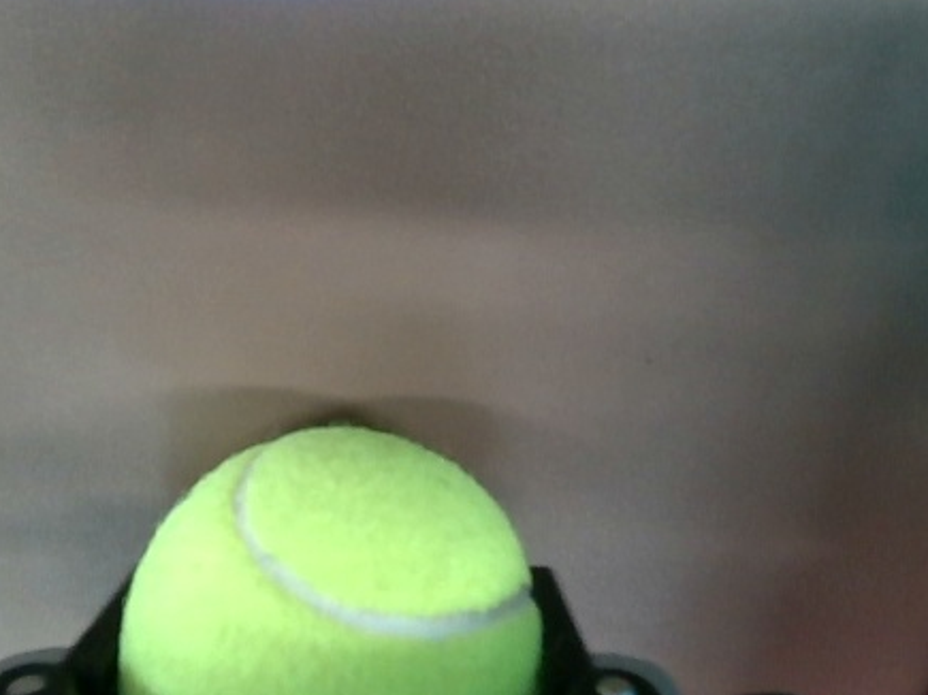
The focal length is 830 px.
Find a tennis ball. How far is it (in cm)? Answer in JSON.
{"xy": [329, 636], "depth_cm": 10.8}
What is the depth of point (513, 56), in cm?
11.6
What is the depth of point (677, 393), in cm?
14.6
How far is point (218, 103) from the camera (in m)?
0.116
